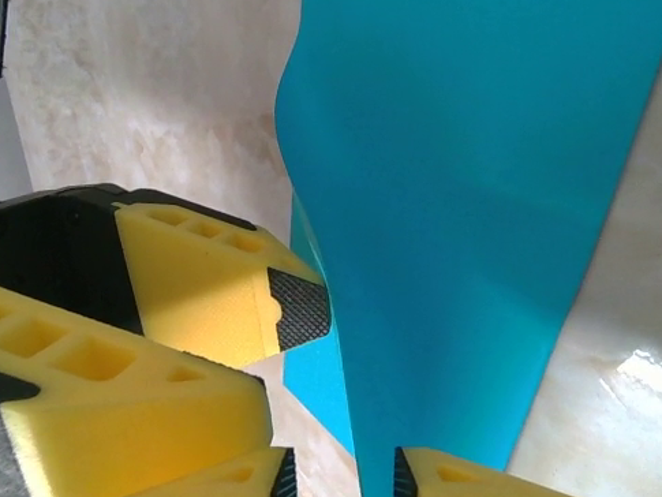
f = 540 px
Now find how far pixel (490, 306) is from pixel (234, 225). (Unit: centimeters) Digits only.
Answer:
7.5
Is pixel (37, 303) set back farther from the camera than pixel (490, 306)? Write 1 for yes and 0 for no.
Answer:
0
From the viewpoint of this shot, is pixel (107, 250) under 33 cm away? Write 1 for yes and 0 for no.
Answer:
1
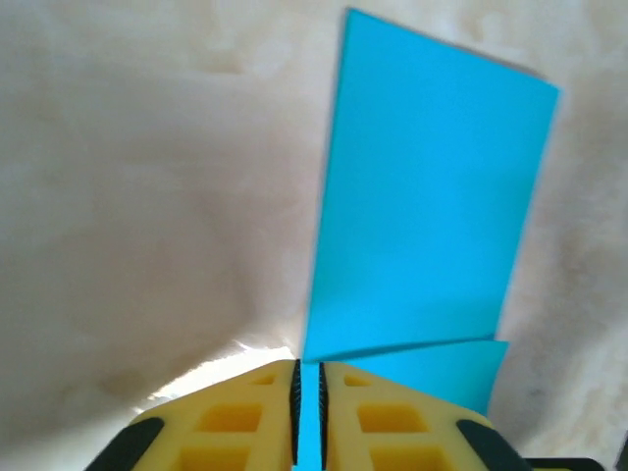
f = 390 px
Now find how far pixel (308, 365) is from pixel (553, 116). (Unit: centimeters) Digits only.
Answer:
14.1
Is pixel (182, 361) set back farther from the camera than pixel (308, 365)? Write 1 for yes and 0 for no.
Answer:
0
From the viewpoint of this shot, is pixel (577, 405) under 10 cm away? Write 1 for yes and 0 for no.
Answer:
0
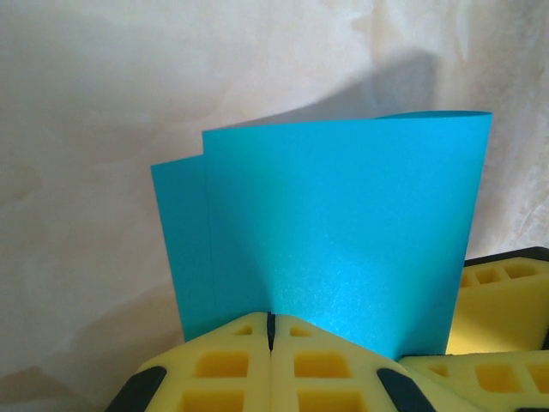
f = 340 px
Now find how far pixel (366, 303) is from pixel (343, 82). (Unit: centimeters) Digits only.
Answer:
6.5
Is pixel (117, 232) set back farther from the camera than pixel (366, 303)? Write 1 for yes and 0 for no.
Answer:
0
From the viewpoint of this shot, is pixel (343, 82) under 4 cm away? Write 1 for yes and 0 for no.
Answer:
0
